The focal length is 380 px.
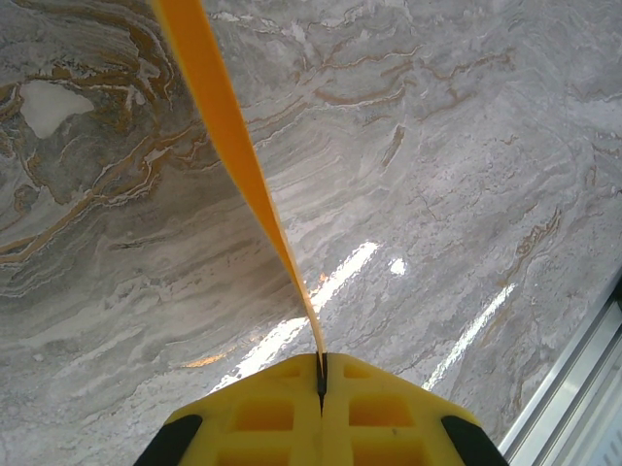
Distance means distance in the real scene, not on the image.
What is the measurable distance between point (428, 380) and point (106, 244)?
0.178m

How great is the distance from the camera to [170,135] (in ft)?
0.496

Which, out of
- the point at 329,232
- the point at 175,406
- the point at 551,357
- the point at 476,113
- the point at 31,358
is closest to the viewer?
the point at 31,358

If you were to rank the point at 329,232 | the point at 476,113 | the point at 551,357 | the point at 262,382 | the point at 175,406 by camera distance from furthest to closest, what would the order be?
the point at 551,357 > the point at 476,113 > the point at 329,232 > the point at 175,406 > the point at 262,382

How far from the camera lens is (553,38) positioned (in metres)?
0.250

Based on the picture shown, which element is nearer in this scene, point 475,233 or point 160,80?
point 160,80

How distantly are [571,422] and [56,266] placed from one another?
1.114 ft

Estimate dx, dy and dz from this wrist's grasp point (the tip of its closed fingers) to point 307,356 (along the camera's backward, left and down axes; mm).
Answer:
(6, 3, -7)

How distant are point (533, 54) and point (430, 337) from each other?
0.191m

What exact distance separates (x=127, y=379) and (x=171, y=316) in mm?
29

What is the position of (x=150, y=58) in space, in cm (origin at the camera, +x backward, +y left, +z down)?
(-14.7, 6.4, -6.8)

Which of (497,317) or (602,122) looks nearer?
(497,317)

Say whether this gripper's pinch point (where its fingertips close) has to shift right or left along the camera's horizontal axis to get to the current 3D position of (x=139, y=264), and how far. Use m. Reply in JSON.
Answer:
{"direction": "left", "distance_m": 0.070}

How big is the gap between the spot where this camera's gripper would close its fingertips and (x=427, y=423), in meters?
0.036

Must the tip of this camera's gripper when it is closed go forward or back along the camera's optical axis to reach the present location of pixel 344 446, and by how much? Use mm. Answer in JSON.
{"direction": "back", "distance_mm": 37}

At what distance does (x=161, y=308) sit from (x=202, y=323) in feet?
0.059

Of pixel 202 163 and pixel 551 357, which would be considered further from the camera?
pixel 551 357

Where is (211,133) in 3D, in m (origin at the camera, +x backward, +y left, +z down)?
(-0.158, 0.043, -0.042)

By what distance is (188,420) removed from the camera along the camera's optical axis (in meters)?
0.062

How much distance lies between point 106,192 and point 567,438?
1.103 ft

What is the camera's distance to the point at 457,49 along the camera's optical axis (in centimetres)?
21.4

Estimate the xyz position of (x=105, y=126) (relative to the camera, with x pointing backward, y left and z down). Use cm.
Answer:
(-14.1, 7.9, -4.0)

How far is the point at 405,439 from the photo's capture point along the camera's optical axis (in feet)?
0.190

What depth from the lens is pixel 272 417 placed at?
73 millimetres

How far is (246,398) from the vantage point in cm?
7.0

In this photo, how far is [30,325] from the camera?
0.438 feet

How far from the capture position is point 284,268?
17.5 cm
